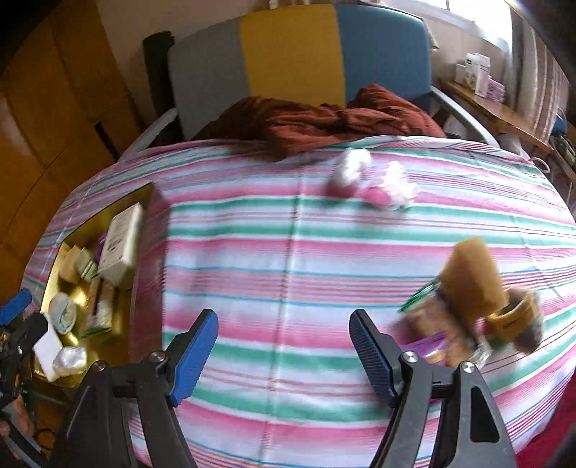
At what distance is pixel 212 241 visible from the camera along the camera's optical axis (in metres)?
0.256

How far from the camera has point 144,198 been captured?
11.10 inches

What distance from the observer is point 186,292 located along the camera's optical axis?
225 millimetres

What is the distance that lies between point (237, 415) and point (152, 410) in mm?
134

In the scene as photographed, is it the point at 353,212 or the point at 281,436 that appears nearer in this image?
the point at 281,436

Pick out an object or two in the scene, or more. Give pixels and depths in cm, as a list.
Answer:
- orange sponge (472, 281): 13.6 cm
- tray (138, 288): 17.6 cm
- purple packet (428, 347): 13.2 cm
- brown cloth (317, 119): 31.6 cm

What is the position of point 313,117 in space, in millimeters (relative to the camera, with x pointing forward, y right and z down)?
(314, 50, -222)

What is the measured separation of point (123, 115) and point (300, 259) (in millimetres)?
1466

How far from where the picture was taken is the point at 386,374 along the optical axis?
0.214 feet

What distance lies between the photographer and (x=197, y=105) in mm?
777

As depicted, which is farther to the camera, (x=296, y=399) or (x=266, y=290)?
(x=266, y=290)

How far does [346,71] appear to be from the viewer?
0.596 m

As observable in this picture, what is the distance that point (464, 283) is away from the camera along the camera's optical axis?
14.5 cm

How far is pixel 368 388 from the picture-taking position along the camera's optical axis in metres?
0.145

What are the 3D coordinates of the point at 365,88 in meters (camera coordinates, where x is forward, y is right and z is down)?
(0.465, 0.232, -0.461)

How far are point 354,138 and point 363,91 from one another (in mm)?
329

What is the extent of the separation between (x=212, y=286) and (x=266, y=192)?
143 millimetres

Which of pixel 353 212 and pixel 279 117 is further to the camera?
pixel 279 117
